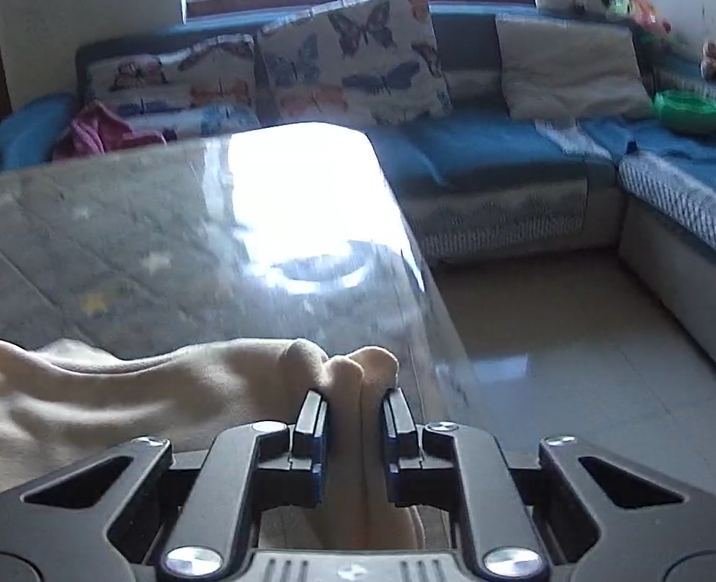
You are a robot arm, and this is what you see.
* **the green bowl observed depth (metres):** 1.48
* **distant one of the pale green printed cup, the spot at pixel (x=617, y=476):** no pale green printed cup in this image
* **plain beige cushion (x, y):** (x=572, y=73)
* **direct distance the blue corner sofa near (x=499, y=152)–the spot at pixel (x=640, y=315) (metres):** 0.61
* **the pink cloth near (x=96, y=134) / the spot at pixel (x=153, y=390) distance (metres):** 1.50
